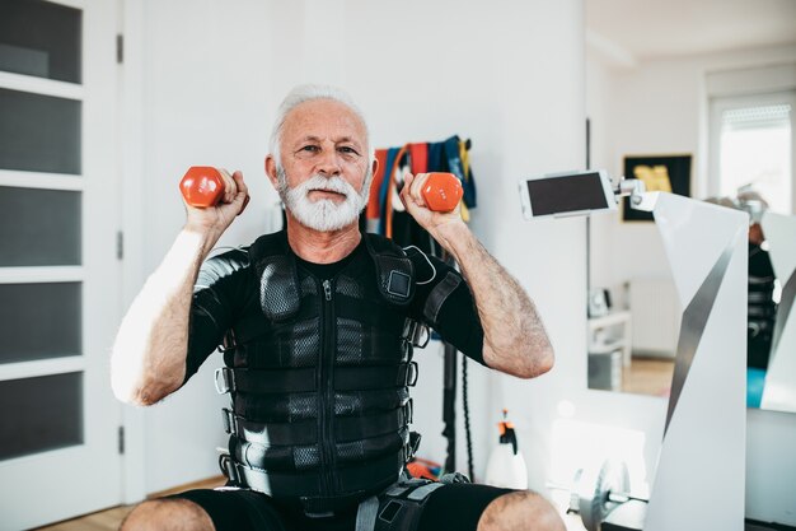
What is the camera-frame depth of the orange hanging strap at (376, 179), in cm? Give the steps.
Edge pixels: (382, 148), (371, 218)
True size across the view ≈ 31.1 cm
Size in the image = √((382 − 371)² + (218 − 148)²) = 71 px
Focal length ≈ 690 px
Distance from the camera = focal length × true size ÷ size in the image = 690 × 31.1 ÷ 71 = 302.2 cm
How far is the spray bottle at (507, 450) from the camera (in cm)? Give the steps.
Edge pixels: (505, 408), (493, 485)
True size across the view ≈ 29.8 cm
Size in the image = √((505 − 493)² + (485 − 408)²) = 78 px
Distance from the camera = focal length × true size ÷ size in the image = 690 × 29.8 ÷ 78 = 263.6 cm
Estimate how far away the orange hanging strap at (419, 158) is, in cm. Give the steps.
Edge pixels: (418, 142), (420, 173)
True size across the view ≈ 12.8 cm
Size in the image = √((420 − 418)² + (173 − 142)²) = 31 px
Distance from the camera = focal length × true size ÷ size in the image = 690 × 12.8 ÷ 31 = 284.9 cm
